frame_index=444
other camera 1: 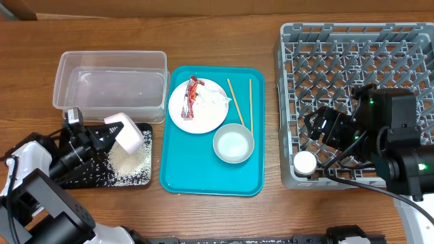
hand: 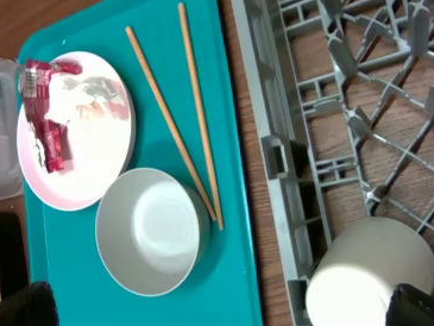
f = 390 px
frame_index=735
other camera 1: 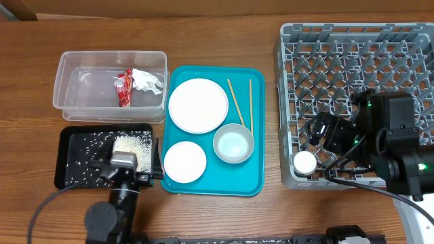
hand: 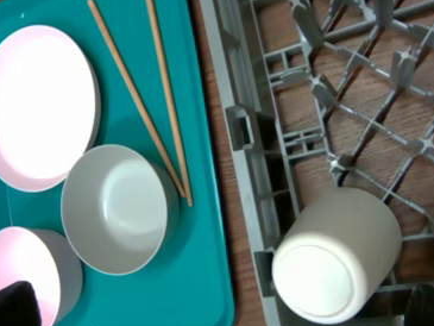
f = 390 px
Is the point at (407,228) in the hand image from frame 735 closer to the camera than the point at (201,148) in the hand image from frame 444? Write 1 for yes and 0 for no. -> 1
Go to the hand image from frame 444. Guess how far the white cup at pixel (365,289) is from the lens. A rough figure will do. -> About 21 centimeters.
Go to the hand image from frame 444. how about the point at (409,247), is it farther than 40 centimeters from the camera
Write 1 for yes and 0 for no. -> 0
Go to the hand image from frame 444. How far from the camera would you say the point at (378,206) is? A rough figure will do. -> About 31 centimeters.
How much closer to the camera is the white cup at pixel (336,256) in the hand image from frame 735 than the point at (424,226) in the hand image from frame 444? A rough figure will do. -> 8 centimeters.
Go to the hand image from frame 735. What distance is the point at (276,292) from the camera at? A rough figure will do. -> About 24 centimeters.
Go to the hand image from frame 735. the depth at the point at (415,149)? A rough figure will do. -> About 29 centimeters.
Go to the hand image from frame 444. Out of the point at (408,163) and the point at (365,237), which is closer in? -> The point at (365,237).
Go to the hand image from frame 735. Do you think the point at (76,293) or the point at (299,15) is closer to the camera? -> The point at (299,15).
